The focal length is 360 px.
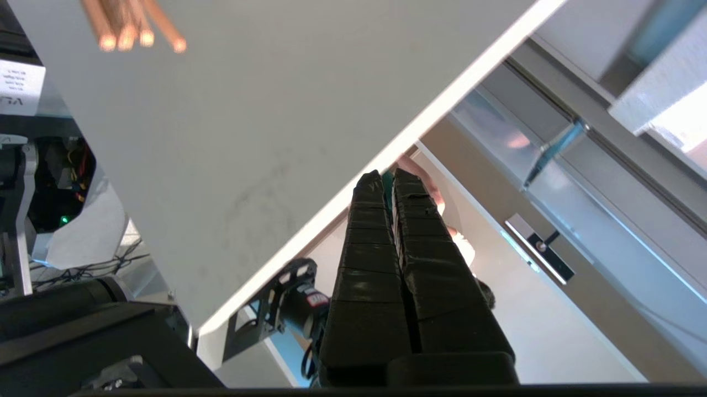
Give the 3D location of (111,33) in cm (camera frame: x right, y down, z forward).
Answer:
(-10.8, -7.8, 16.1)

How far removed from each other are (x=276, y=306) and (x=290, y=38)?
0.541 metres

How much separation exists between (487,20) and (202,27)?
0.153 meters

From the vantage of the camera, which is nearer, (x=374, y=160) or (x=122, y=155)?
(x=374, y=160)

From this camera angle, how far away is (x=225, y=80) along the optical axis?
19.5 centimetres

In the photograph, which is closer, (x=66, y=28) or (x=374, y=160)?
(x=374, y=160)

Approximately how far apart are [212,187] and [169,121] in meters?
0.054

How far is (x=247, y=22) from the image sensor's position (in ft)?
0.617

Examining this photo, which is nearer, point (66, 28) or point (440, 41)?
point (440, 41)

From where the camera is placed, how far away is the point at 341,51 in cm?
16.7

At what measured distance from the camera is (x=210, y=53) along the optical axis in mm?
200

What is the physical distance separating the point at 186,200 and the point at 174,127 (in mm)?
45

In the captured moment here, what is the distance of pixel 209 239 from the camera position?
20.0 cm

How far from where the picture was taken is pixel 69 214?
81.1cm

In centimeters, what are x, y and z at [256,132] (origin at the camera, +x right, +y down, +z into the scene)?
(-4.9, -3.8, 18.7)

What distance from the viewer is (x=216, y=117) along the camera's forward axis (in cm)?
19.8

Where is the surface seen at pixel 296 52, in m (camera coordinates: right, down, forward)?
(-0.026, -0.075, 0.176)

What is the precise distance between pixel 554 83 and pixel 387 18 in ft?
1.313

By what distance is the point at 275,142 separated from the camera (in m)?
0.182

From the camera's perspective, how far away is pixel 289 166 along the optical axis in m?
0.179

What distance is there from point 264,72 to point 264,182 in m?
0.057
